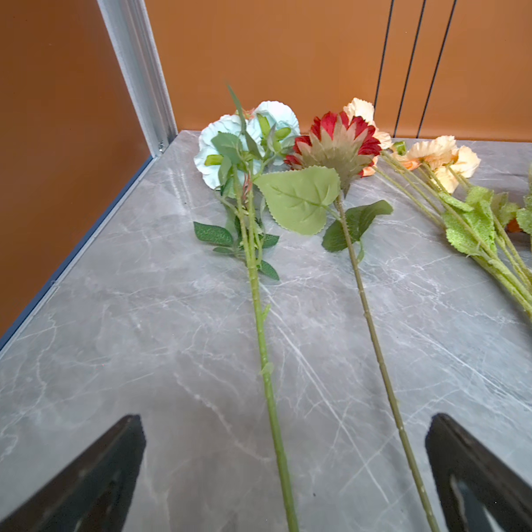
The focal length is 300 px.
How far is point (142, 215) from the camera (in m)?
0.328
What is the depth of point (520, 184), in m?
0.345
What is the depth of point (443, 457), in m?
0.094
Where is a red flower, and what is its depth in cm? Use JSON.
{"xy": [339, 145], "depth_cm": 28.5}
